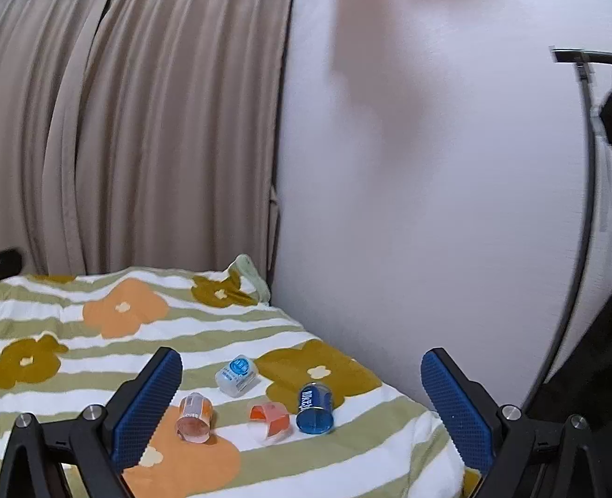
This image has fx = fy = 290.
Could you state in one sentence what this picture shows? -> The picture shows several small containers lying on a patterned bed cover, viewed between the fingers of a gripper, with a curtain and a pale wall behind.
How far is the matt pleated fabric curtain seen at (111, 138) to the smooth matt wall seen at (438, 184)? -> 120.6 centimetres.
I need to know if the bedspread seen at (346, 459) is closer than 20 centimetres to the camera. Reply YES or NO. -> NO.
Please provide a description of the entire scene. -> A bed with a striped, flower-patterned cover stands beside a plain pale wall, with a long greyish-brown curtain hanging behind it. Four small containers, including a dark blue one and some with orange or white colouring, rest on the cover. Black gripper fingers with blue inner pads are visible in the foreground, and a dark stand-like pole rises at the right.
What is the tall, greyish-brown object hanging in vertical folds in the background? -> It is a fabric curtain.
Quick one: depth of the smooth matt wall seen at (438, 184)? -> 63.0 centimetres.
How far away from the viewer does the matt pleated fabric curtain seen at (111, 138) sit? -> 94.0 centimetres.
